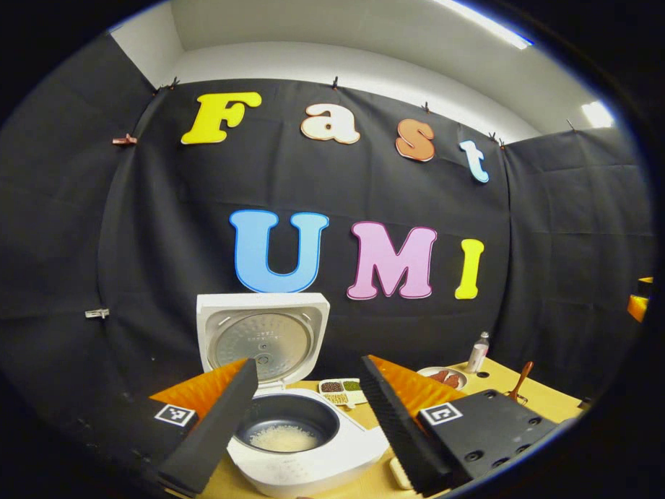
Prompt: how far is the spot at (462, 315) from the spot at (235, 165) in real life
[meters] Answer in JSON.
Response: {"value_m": 1.131}

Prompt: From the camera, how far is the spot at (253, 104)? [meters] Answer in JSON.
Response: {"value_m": 0.717}

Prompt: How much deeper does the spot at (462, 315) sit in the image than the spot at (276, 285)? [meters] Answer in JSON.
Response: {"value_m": 0.139}

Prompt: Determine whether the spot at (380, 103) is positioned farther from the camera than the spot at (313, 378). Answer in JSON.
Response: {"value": true}

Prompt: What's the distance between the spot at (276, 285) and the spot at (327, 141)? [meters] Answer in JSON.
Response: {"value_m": 0.625}

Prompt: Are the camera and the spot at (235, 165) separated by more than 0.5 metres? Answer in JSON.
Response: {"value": true}

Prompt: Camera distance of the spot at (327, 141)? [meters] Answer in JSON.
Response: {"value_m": 0.793}

